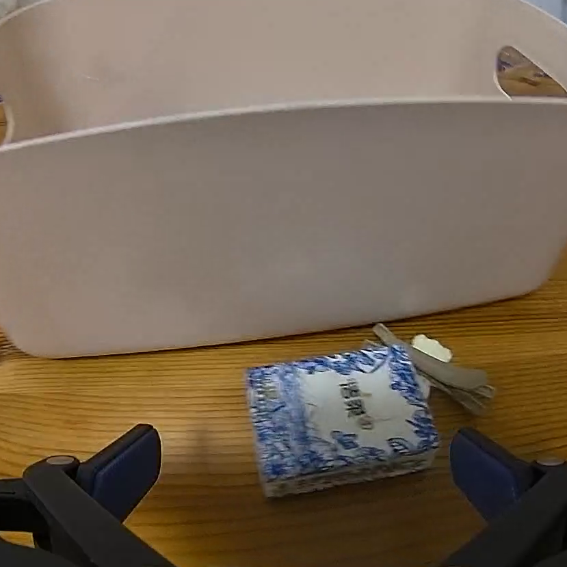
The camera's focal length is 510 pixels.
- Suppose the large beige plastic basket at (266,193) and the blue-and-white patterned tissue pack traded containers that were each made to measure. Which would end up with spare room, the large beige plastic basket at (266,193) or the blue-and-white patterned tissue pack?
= the blue-and-white patterned tissue pack
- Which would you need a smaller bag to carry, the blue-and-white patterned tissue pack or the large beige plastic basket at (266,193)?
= the blue-and-white patterned tissue pack
